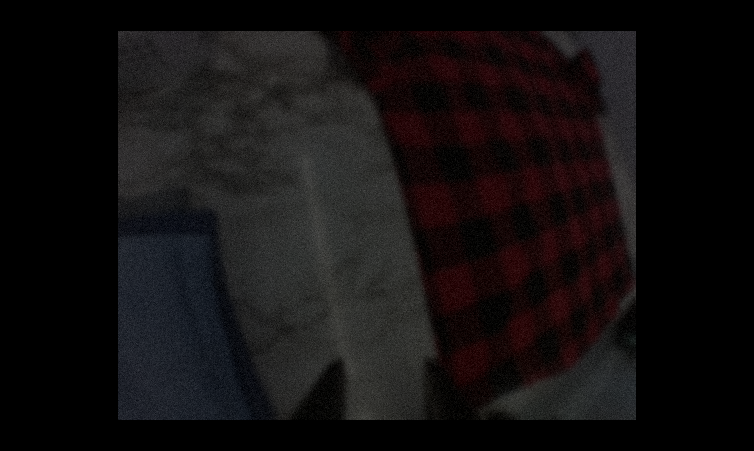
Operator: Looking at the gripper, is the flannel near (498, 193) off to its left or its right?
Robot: right
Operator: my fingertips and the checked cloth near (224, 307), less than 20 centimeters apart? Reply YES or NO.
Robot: YES
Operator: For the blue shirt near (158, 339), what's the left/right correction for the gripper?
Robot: left 12.2 centimeters
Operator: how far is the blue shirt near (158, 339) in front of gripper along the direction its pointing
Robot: approx. 0.9 centimeters
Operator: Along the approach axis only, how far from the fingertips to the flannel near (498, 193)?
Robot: approx. 20.5 centimeters
